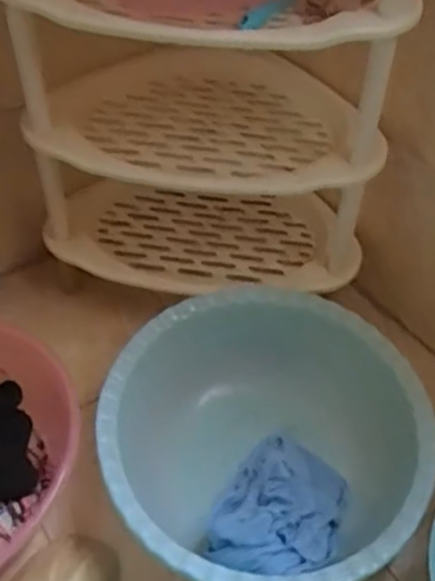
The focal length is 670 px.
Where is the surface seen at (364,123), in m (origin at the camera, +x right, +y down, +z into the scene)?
(0.174, -0.196, 0.771)

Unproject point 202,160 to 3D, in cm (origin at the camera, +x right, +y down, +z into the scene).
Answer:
(-2.0, -16.8, 85.3)

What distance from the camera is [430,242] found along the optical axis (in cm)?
92.3

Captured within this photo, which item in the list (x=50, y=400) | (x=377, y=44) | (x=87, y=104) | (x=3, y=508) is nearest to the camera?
(x=377, y=44)

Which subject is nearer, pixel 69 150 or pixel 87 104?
pixel 69 150

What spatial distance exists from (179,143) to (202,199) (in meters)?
0.217

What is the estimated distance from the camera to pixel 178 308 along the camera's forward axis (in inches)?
35.33

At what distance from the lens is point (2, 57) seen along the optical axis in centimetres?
85.6

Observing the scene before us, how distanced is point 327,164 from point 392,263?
0.243m

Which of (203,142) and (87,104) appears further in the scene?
(87,104)

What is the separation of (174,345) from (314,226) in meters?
0.324

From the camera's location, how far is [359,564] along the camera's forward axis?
2.248 ft

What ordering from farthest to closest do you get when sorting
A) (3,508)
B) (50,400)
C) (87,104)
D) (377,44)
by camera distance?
(87,104)
(50,400)
(3,508)
(377,44)

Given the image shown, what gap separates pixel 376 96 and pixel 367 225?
0.957ft

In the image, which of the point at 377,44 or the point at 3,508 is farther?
the point at 3,508

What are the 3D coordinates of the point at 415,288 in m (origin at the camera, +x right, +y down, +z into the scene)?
(0.284, -0.004, 0.962)

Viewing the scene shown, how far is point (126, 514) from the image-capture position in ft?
2.379

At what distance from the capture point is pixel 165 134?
2.911 feet

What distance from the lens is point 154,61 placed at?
94.2 cm

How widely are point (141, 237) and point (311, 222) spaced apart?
0.272 meters

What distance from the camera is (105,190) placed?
1.051 m

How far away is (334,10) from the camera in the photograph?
2.205ft

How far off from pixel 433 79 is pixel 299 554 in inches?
22.67
